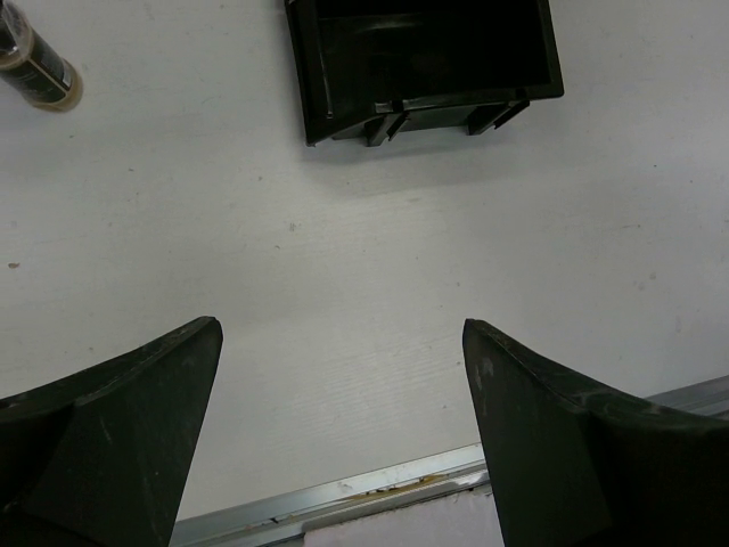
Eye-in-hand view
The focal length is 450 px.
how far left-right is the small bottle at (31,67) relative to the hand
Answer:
Left by 7.7 in
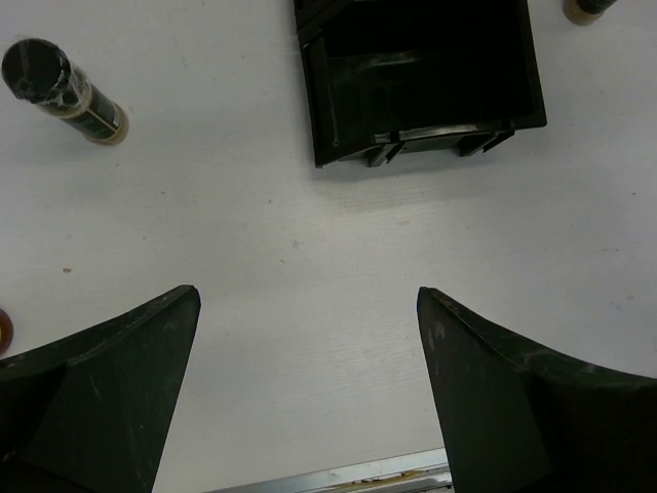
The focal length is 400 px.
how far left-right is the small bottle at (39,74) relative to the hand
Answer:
Left by 7.0 in
